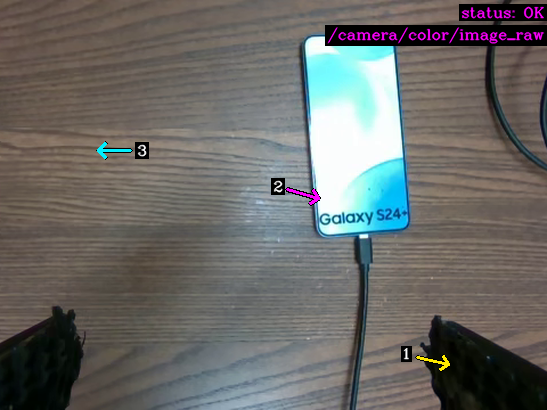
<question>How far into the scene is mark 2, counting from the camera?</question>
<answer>About 0.288 m</answer>
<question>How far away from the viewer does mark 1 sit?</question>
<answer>About 0.089 m</answer>
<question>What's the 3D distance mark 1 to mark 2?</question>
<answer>About 0.203 m</answer>
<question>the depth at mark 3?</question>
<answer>About 0.274 m</answer>
